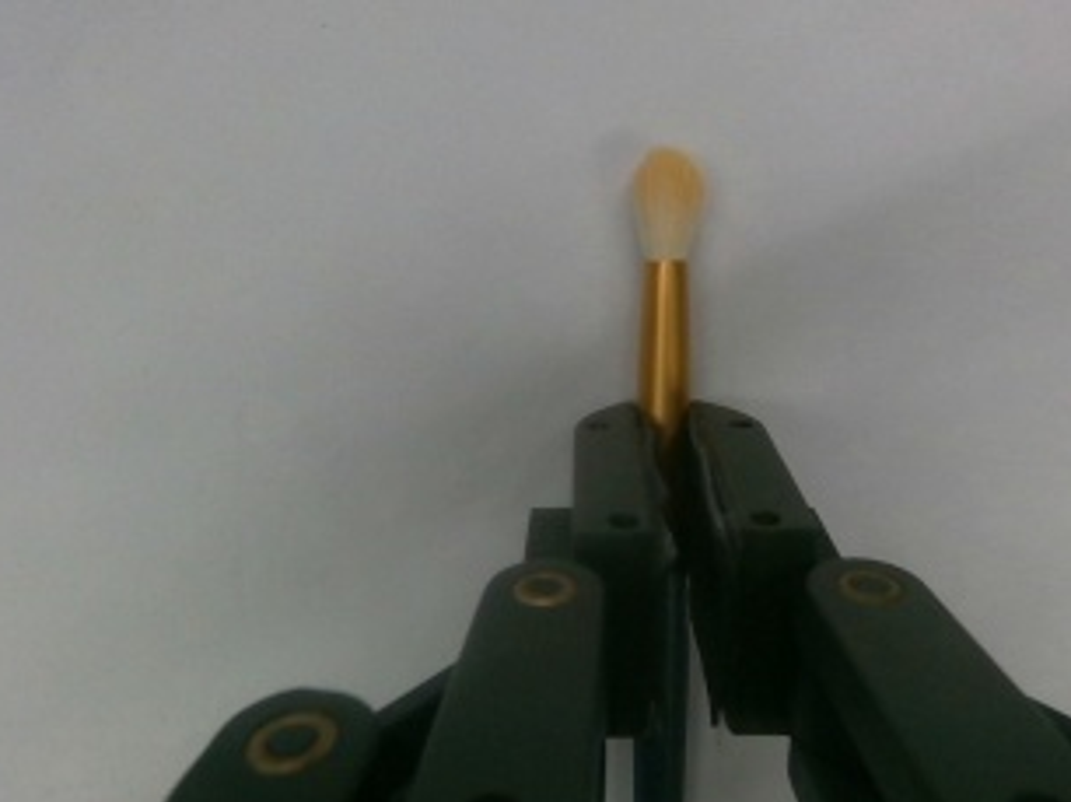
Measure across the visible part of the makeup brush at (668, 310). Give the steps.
Physical size: about 3.8 cm
Endpoints: (668, 148), (668, 443)
Size in the image = 443 - 148 = 295 px
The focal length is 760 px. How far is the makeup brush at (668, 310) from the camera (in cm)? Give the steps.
Depth = focal length * physical size / size in the image = 760 * 3.8 / 295 = 9.8 cm
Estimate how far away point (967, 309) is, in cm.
10.5
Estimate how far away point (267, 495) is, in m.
0.104
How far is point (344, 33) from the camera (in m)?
0.095
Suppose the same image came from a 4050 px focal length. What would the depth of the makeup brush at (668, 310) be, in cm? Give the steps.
Depth = focal length * physical size / size in the image = 4050 * 3.8 / 295 = 52.2 cm
